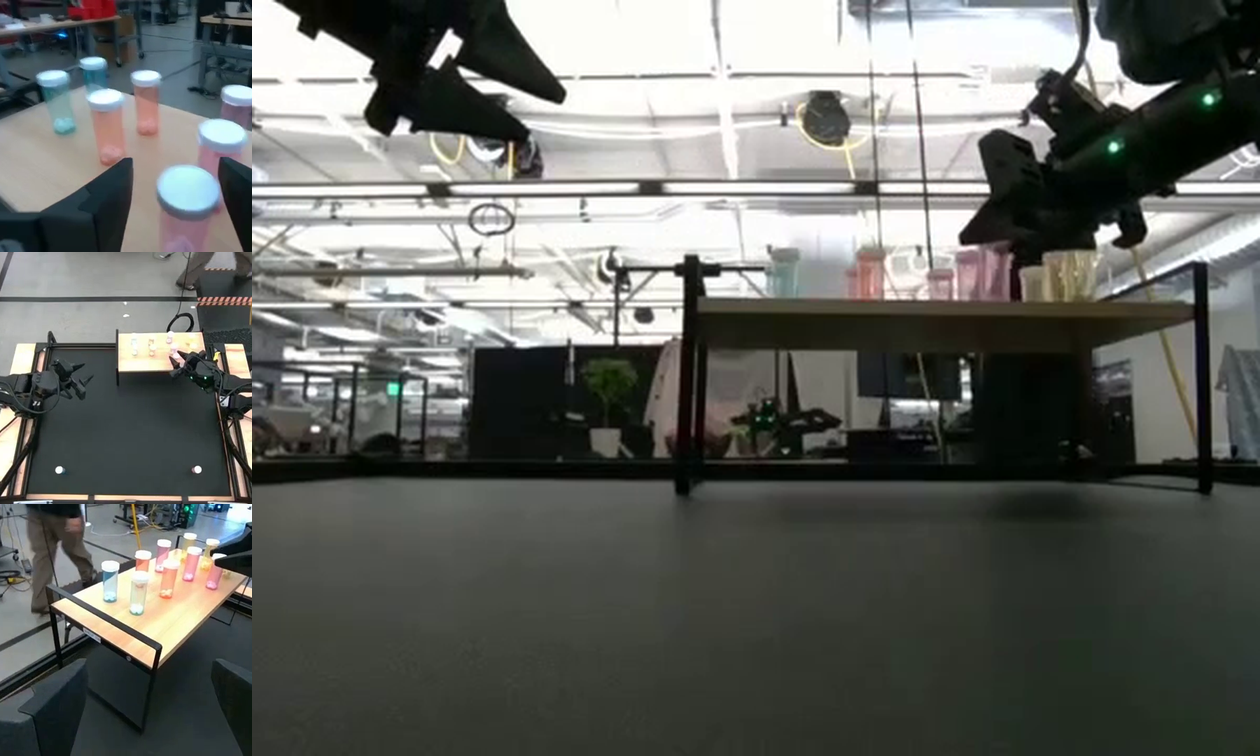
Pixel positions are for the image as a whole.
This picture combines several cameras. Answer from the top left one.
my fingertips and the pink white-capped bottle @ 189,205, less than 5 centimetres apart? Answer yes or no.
yes
